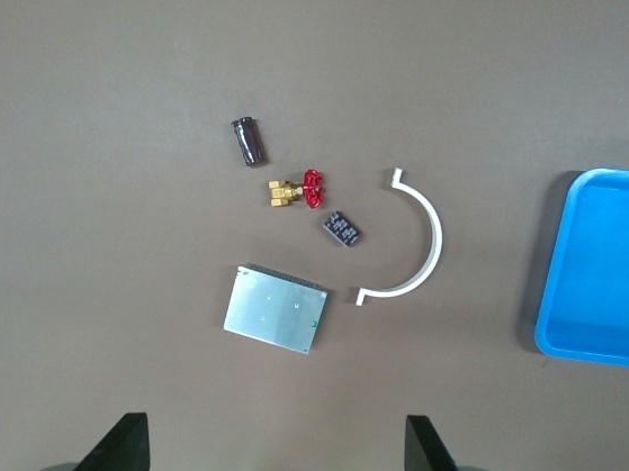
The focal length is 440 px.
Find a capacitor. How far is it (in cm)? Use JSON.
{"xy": [248, 144], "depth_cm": 58.9}
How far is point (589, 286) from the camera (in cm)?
61.5
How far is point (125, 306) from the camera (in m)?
0.68
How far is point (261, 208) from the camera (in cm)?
63.1
